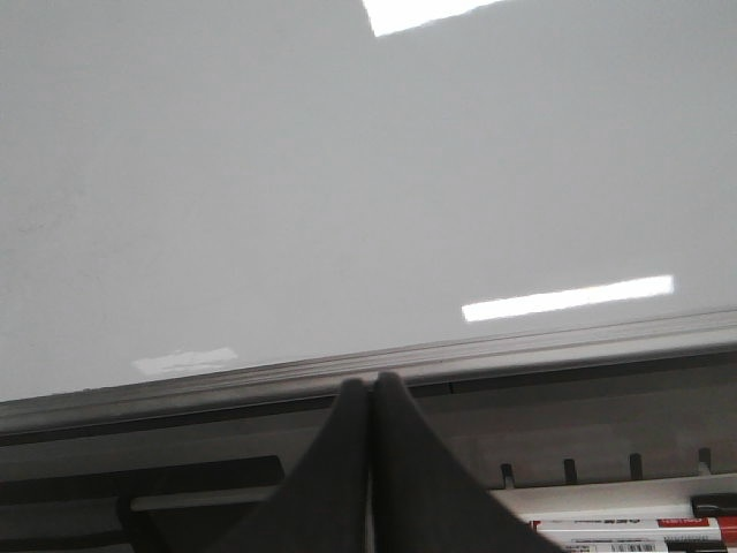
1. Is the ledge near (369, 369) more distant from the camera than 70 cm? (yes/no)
No.
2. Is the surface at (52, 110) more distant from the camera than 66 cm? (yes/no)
No.
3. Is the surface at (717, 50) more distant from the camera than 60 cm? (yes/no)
No.
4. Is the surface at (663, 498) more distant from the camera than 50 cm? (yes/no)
No.
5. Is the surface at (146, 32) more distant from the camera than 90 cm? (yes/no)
No.
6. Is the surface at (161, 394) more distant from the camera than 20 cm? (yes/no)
Yes.
